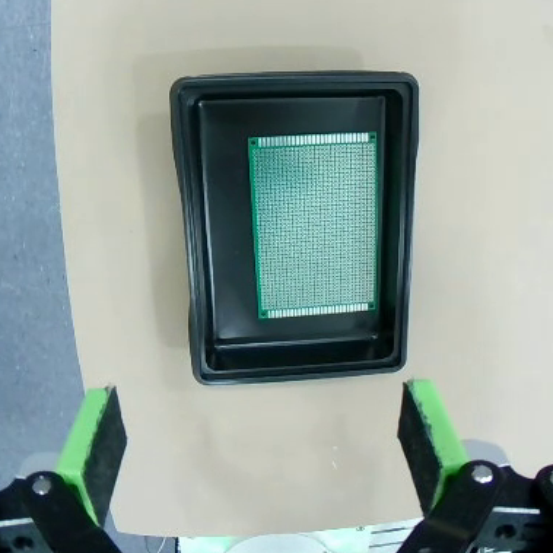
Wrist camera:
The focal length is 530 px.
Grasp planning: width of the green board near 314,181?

~3 inches

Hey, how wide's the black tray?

~5 inches

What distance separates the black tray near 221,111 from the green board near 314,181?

~3 inches

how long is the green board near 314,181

~5 inches

